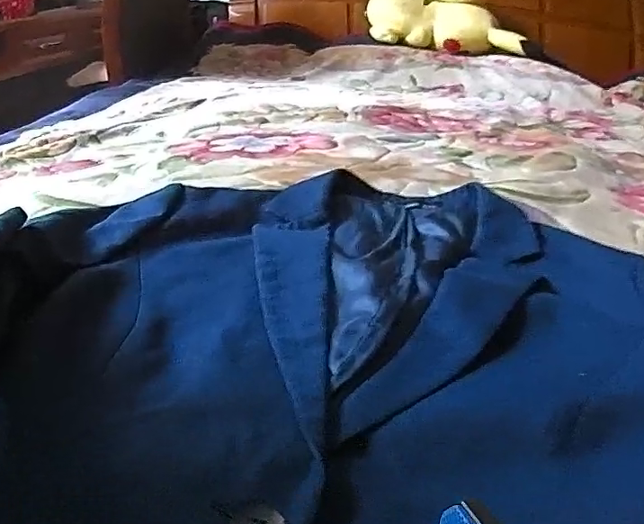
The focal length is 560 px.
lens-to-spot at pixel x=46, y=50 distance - 146 centimetres
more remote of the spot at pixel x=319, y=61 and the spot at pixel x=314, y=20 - the spot at pixel x=314, y=20
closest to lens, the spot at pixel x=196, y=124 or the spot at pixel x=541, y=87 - the spot at pixel x=196, y=124
